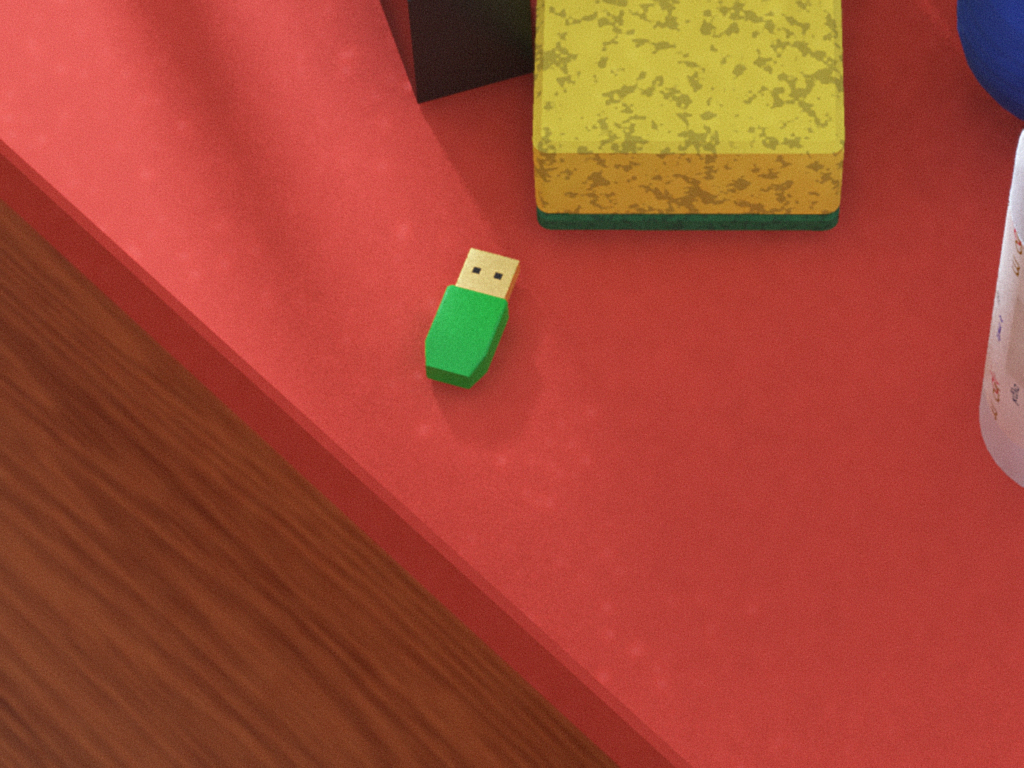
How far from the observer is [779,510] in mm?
795

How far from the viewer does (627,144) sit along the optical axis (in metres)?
0.808

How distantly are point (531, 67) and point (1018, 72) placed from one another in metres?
0.120

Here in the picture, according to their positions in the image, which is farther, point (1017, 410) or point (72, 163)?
point (72, 163)

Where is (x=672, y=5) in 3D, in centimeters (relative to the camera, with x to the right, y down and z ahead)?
(3.7, -8.8, 82.7)

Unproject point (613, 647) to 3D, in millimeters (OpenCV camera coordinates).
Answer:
(22, 58, 779)

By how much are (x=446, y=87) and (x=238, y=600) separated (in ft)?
2.226

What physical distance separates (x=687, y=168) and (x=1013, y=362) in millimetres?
95

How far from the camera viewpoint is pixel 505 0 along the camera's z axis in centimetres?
83.3

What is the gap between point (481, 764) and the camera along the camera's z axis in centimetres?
146.1

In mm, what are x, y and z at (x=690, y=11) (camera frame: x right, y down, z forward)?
(41, -86, 826)

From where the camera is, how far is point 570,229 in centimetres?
83.5

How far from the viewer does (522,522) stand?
79.6 centimetres

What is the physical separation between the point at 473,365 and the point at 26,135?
130mm

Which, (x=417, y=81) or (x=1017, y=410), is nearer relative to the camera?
(x=1017, y=410)

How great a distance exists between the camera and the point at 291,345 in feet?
2.700

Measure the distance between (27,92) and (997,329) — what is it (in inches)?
9.83

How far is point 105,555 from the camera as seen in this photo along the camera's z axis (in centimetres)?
151.9

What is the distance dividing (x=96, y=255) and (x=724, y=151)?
0.155m

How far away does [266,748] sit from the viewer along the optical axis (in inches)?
57.81
